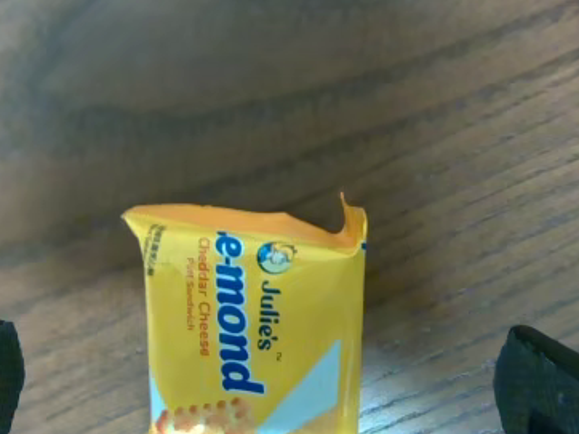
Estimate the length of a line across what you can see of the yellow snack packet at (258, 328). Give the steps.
True size ≈ 4.5 cm
Edge pixels: (149, 328), (360, 328)
Apparent size = 360 − 149 = 211 px
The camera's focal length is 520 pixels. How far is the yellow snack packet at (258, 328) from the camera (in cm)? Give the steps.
Depth = focal length × true size ÷ apparent size = 520 × 4.5 ÷ 211 = 11.1 cm
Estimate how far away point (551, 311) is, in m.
0.128
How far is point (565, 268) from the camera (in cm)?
12.9
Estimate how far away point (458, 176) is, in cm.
13.5
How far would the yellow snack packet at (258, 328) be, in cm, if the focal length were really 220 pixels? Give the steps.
Depth = focal length × true size ÷ apparent size = 220 × 4.5 ÷ 211 = 4.7 cm
